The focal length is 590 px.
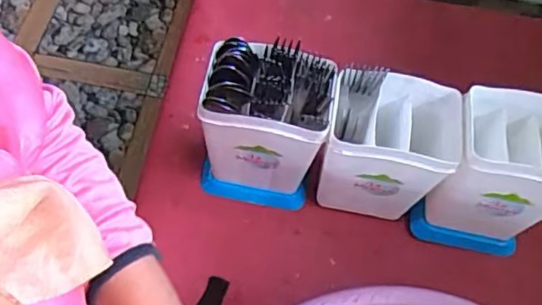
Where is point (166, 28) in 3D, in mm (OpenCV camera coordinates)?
(-297, -355, 1652)

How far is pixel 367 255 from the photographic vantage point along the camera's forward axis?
66.0 cm

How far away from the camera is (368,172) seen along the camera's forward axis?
1.873ft

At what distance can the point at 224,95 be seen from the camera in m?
0.526

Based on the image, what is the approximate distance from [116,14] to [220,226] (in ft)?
3.767

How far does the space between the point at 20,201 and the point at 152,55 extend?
56.00 inches

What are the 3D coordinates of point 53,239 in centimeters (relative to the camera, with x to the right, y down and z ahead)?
(-9.9, 3.9, 26.7)

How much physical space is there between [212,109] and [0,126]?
0.231 meters

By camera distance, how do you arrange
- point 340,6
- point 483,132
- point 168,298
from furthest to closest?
1. point 340,6
2. point 483,132
3. point 168,298

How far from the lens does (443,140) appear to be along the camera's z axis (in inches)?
24.65

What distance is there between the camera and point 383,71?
1.838ft

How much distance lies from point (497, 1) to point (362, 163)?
1.457 feet

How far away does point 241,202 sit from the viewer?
670 mm

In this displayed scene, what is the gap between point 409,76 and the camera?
565 mm

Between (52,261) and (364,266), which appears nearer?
(52,261)

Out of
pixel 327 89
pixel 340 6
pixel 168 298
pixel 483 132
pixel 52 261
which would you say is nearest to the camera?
pixel 52 261

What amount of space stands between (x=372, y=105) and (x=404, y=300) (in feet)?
0.638

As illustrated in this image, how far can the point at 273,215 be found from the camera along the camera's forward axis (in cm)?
66.6

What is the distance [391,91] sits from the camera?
58.5 cm

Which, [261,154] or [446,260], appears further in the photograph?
[446,260]

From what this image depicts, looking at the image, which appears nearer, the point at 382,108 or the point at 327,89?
the point at 327,89

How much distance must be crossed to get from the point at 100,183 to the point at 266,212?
304 mm

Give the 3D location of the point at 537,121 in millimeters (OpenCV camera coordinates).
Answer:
(269, -32, 592)
